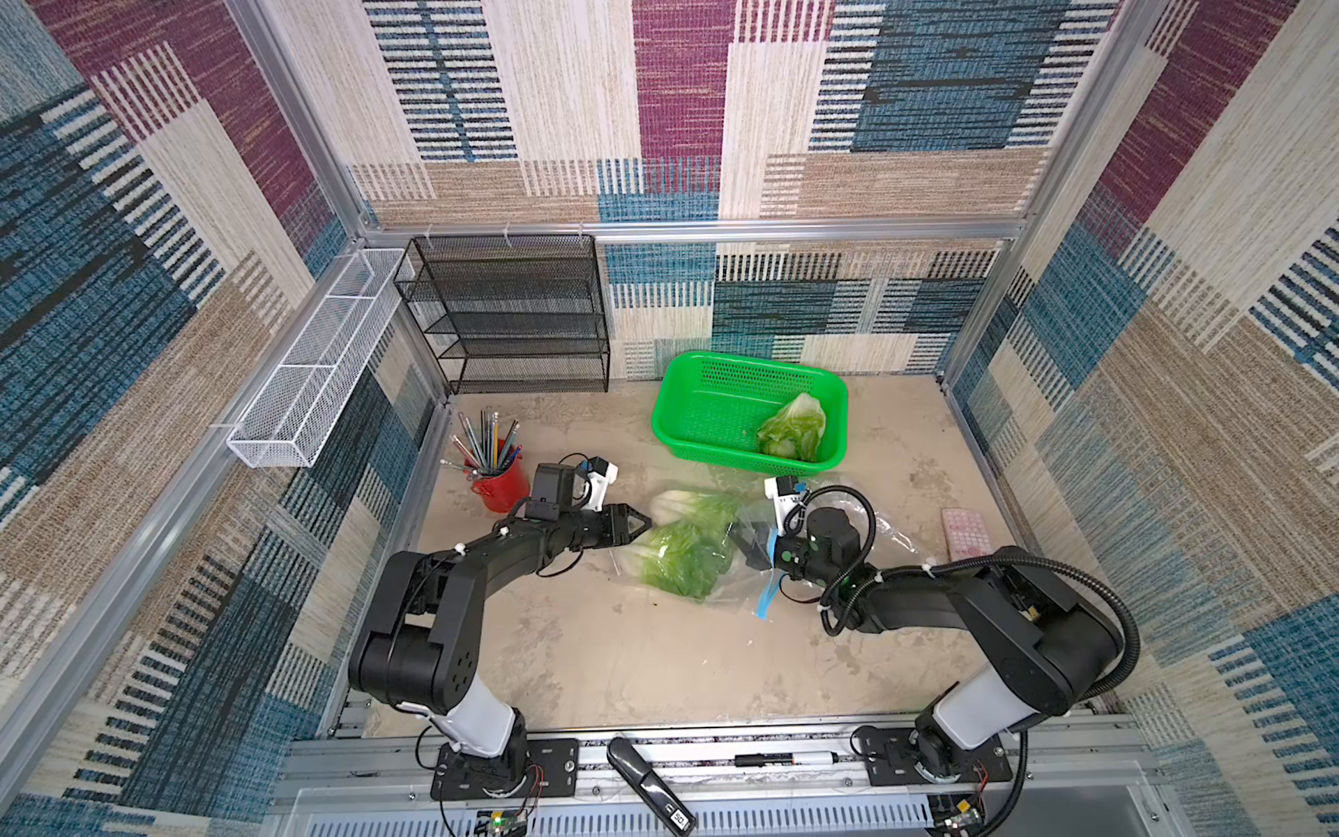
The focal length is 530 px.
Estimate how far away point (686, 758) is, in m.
0.772
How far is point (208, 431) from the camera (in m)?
0.639
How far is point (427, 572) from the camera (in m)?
0.513
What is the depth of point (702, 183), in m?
0.905
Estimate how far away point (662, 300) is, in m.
1.101
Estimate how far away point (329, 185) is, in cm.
85.5
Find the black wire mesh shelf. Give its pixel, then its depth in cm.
(500, 312), 110.8 cm
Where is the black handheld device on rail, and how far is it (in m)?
(621, 750), 0.707 m
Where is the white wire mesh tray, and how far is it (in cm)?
(293, 416), 72.1 cm
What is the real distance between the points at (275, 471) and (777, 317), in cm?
93.1
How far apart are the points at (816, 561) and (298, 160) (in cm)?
97.9
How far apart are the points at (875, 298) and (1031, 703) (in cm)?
82.7
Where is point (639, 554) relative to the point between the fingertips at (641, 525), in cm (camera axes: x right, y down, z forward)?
0.0, 3.8, -5.4
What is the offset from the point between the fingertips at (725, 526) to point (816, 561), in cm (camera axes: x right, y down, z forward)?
11.3, 2.2, -14.5
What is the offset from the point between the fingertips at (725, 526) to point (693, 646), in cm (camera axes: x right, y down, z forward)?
-5.4, 18.5, -3.4
